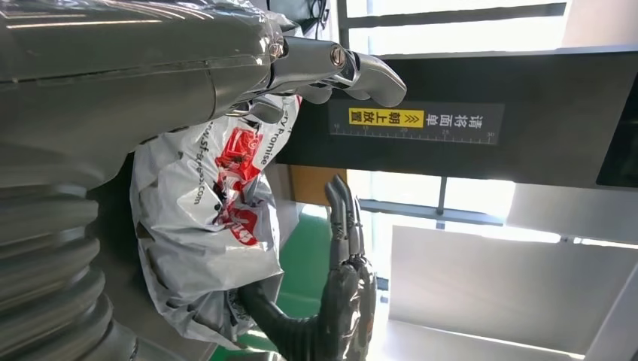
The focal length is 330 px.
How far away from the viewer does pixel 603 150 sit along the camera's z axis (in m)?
0.33

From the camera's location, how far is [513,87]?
1.105 ft

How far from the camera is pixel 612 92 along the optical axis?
1.016 ft

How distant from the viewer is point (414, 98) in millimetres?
375

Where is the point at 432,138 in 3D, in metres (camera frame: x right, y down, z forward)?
(0.135, -0.047, 0.386)

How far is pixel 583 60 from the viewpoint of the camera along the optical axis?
0.31m

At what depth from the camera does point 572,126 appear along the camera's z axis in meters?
0.33

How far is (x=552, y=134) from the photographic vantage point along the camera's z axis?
341 mm

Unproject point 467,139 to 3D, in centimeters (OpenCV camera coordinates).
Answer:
(17.0, -4.4, 37.2)

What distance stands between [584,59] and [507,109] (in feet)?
0.25

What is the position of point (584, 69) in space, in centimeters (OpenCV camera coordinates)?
(25.6, -10.5, 31.1)

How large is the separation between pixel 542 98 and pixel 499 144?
6.1cm

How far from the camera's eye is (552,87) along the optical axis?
325mm

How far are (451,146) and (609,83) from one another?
0.500 ft

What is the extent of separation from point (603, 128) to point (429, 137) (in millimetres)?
168

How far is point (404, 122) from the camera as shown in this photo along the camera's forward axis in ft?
1.28
